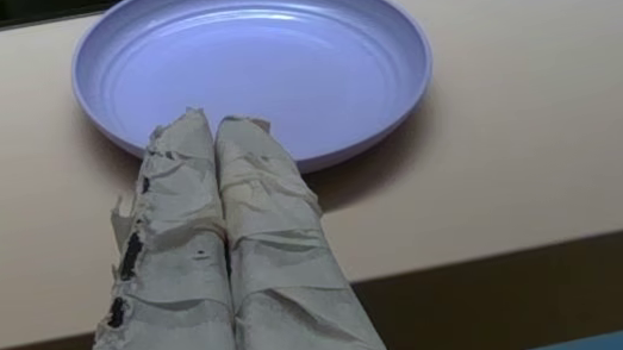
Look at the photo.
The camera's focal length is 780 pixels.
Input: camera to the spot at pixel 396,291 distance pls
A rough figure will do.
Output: 36 cm.
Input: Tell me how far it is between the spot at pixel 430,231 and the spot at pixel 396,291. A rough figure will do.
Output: Best guess: 3 cm.
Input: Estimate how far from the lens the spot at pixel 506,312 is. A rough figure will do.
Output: 39 cm.
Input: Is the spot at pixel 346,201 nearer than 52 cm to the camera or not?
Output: yep
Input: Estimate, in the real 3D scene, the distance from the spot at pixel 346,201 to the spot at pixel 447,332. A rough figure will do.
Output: The distance is about 8 cm.
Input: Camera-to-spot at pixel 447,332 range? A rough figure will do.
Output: Somewhere near 38 cm.
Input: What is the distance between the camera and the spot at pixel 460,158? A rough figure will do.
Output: The depth is 42 cm.
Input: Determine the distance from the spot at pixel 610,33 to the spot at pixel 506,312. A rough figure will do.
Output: Just about 21 cm.
